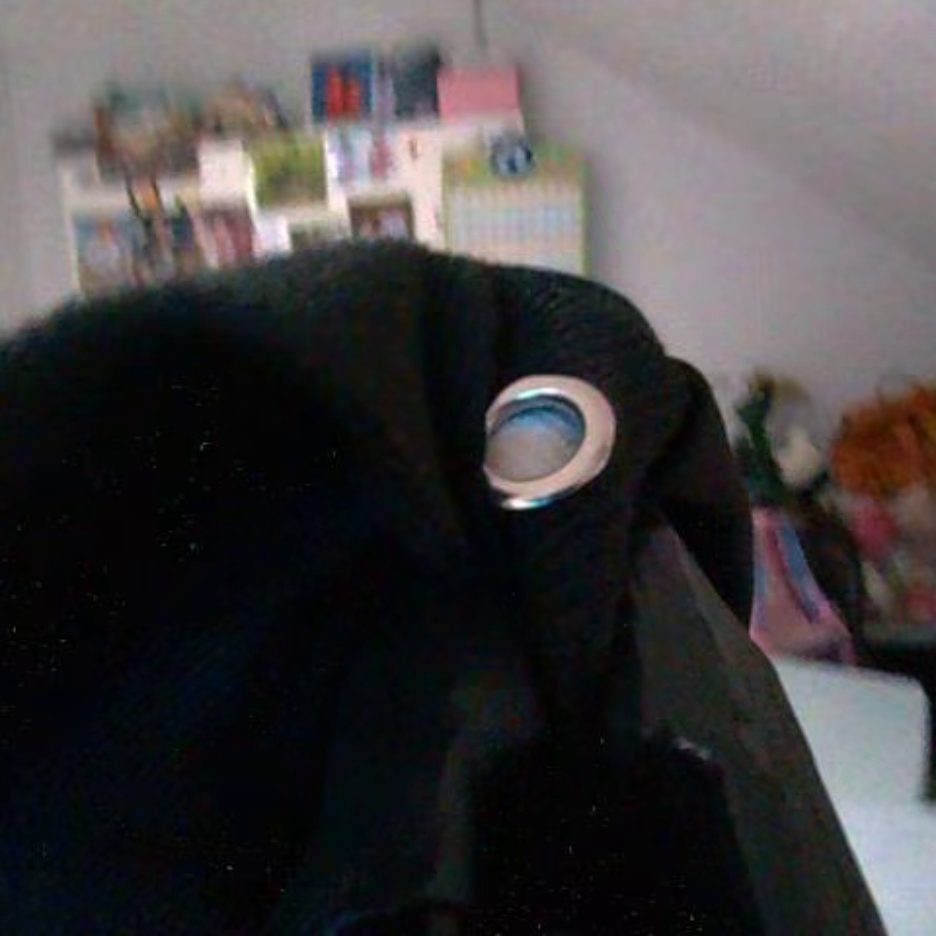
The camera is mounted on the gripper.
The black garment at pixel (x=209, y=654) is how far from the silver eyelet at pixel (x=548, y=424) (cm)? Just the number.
3.6
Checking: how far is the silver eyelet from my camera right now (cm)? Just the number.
7.3
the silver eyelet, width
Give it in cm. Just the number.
1.1
